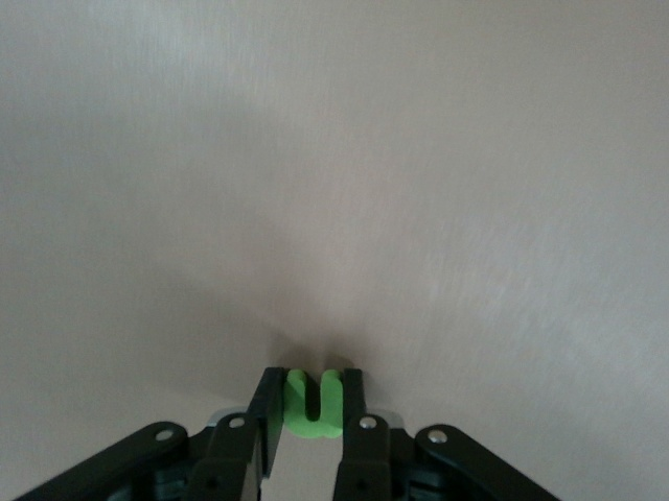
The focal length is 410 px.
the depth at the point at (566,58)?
about 14.5 centimetres

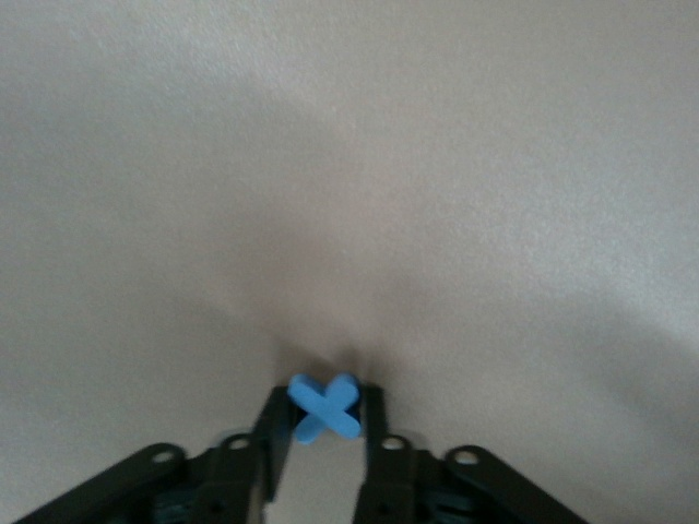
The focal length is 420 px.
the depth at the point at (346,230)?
about 14.0 centimetres

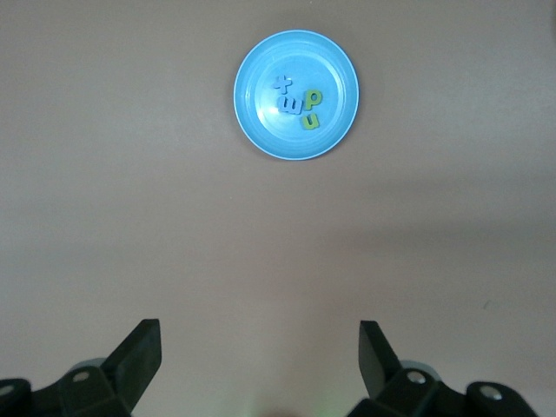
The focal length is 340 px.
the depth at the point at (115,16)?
about 55.1 centimetres

